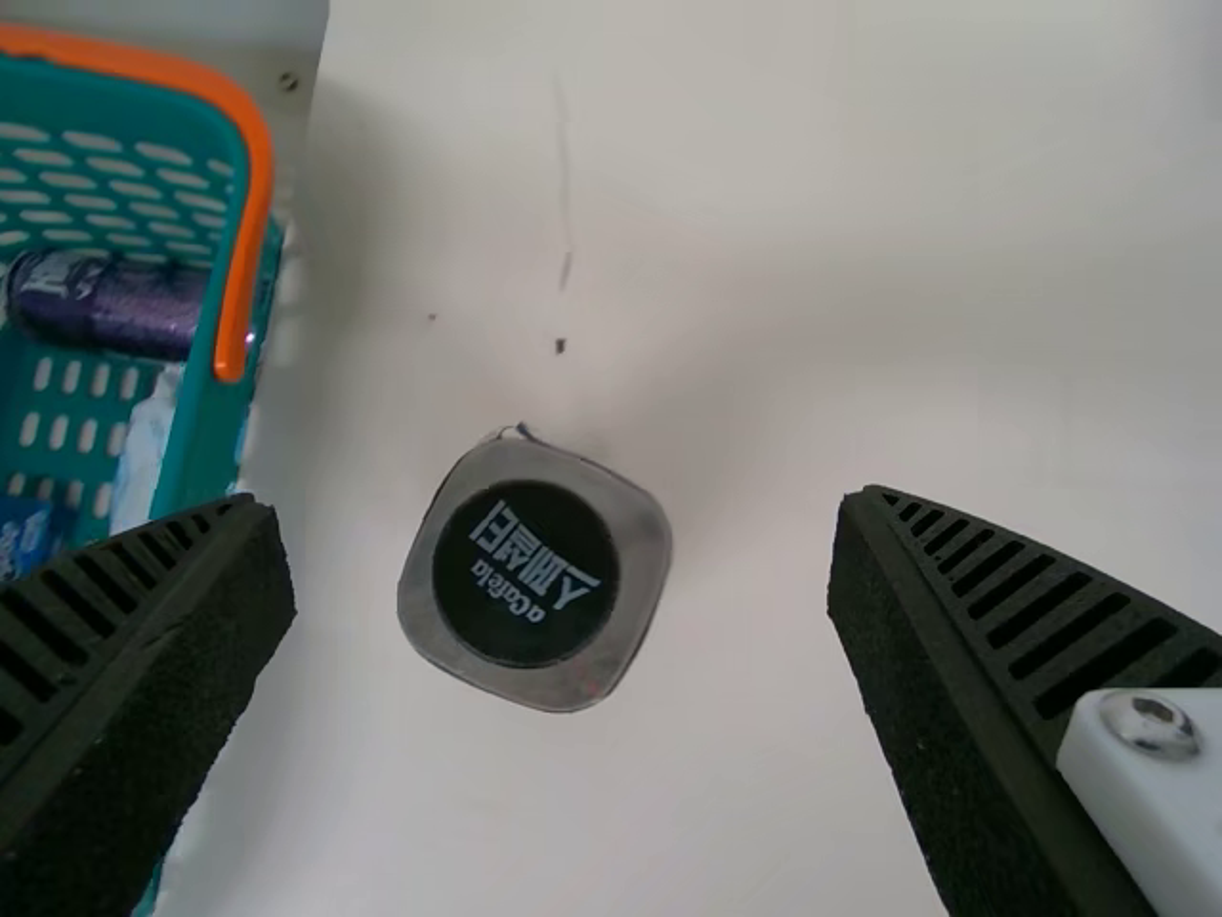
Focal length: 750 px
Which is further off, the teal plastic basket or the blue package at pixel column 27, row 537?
the blue package

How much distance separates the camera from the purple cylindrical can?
16.0 in

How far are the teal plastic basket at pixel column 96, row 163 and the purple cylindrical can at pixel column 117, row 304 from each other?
3.2 in

